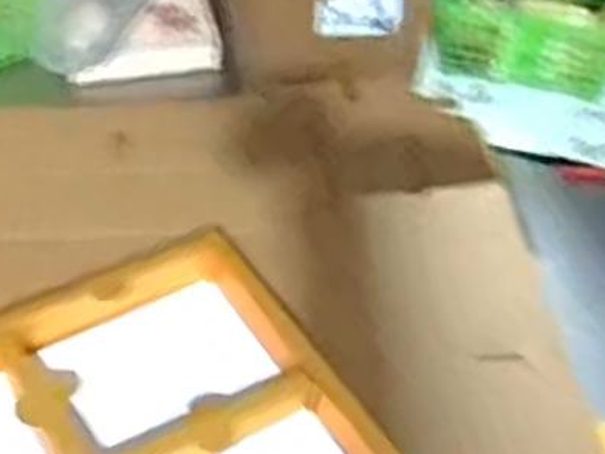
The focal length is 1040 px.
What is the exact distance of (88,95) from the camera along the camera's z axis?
1.16 m

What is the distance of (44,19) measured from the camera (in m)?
1.12

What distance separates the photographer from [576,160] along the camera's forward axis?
1144mm

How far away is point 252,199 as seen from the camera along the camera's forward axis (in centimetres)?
92.5

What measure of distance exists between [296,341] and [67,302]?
171 millimetres

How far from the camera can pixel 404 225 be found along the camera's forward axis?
3.081 feet

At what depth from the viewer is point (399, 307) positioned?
0.88 metres

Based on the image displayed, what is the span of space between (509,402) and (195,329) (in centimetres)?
25.4

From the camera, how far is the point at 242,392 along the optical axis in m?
0.75

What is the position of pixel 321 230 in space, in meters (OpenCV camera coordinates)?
(0.013, 0.003, 0.915)

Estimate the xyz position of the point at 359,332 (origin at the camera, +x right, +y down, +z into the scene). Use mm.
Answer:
(43, 85, 850)

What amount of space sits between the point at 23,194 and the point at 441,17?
1.763 feet

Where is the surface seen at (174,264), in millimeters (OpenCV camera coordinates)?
(-98, 28, 776)

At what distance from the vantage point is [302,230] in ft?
3.00

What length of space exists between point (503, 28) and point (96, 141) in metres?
0.50

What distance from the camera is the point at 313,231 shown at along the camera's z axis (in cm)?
91.2
